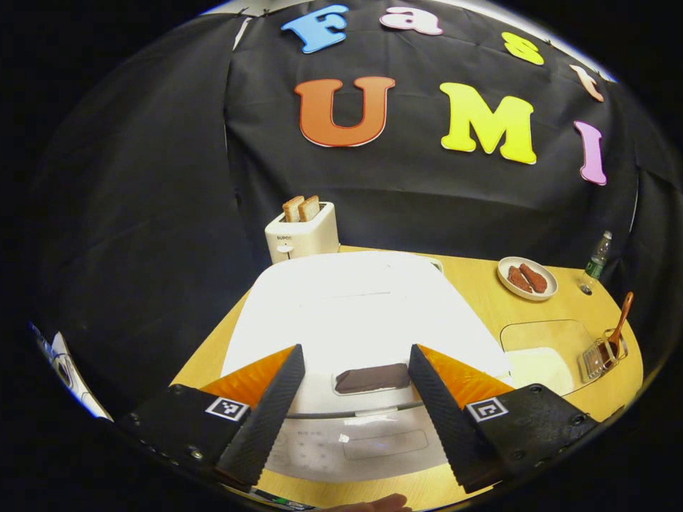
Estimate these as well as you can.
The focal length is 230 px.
> What is the depth value of the surface at (309, 218)? I need it in mm.
508 mm
> Could you work out the distance between the toaster at (302, 232) and the surface at (273, 147)? I need it in mm.
403 mm
> Quick sanity check: the surface at (535, 373) more than 440 mm out from the camera?
nope
